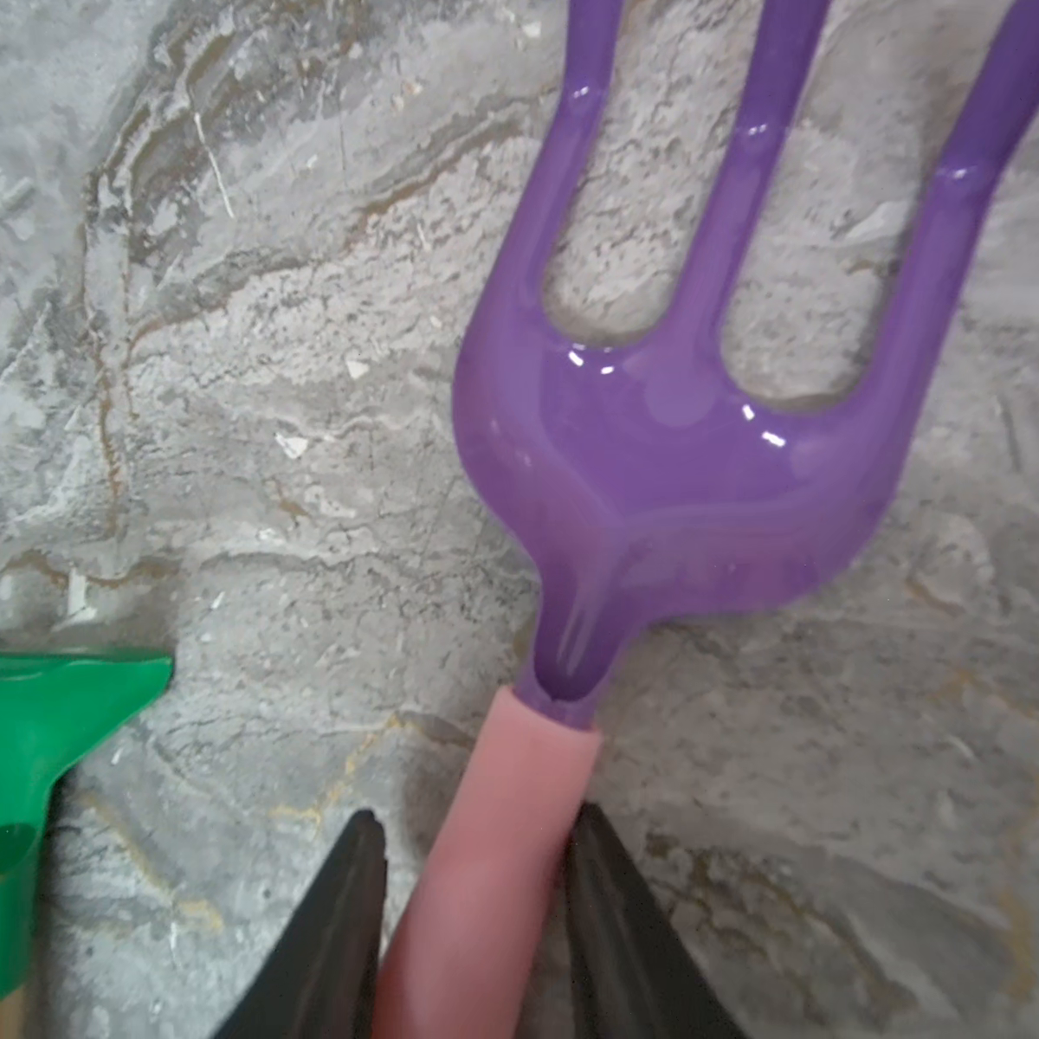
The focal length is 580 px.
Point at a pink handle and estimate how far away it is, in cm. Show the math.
Pixel: (465, 939)
Opposite edges: (427, 859), (551, 896)
Span in the image = √((551 - 427)² + (896 - 859)²) = 129 px
Physical span ≈ 1.9 cm
Distance = focal length × physical span / span in the image = 580 × 1.9 / 129 = 8.5 cm
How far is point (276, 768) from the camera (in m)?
0.116
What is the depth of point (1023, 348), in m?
0.091
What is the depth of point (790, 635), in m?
0.095
